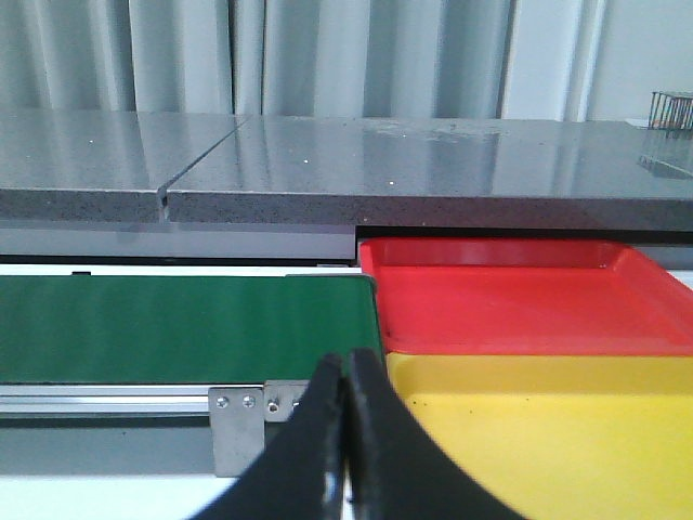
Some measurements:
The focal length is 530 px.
Operator: sideways move needed to align with the green conveyor belt? Reply in plain English.
Robot: 19.6 centimeters to the left, approximately.
Operator: do i go right to grab the yellow tray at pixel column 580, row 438? Answer yes or no.
Robot: Yes
Operator: Up-down offset from the TCP line to the yellow tray, per the wrist camera? Reply in plain English.
Robot: Shift 18.7 centimeters down to line up.
Operator: Depth of the yellow tray from the viewer? Reply in plain English.
Robot: Around 37.8 centimeters.
Operator: How far back from the lens is the green conveyor belt? Reply in plain English.
Robot: Estimated at 37.8 centimeters.
